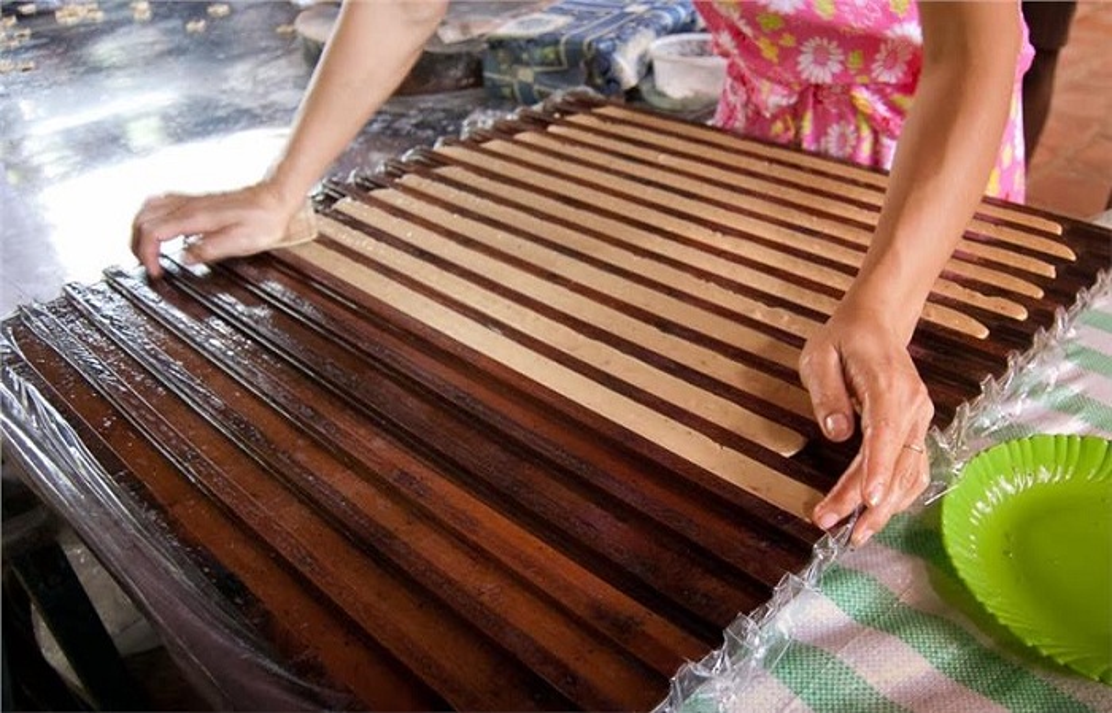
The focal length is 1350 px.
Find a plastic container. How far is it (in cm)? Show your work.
Location: (688, 67)
Opposite edges: (652, 45), (720, 89)
Apparent span = √((720 - 652)² + (89 - 45)²) = 81 px
True span ≈ 13.0 cm
Distance = focal length × true span / apparent span = 1350 × 13.0 / 81 = 216.7 cm
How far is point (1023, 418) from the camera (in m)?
1.135
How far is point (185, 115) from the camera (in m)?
1.675
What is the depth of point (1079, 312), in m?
1.216
